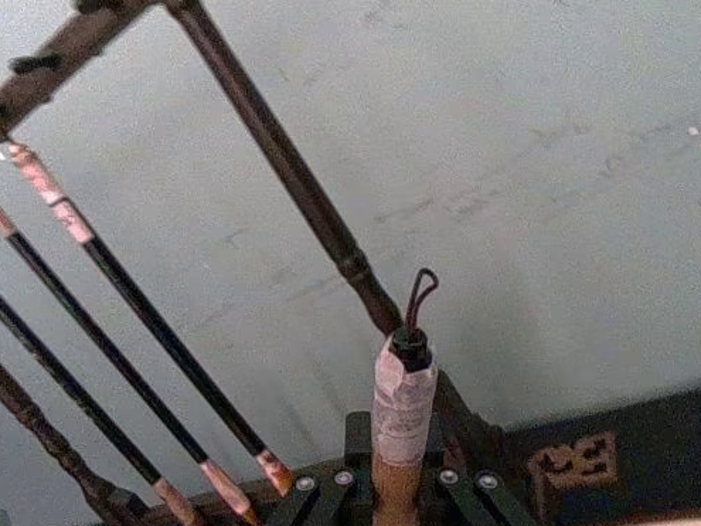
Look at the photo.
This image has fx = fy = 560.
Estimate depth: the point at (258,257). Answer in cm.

Looks like 39.8cm.

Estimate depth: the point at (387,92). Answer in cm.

Looks like 31.0cm.

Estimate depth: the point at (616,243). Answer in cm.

Looks like 31.4cm.

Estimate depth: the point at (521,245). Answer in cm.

Looks like 33.3cm.

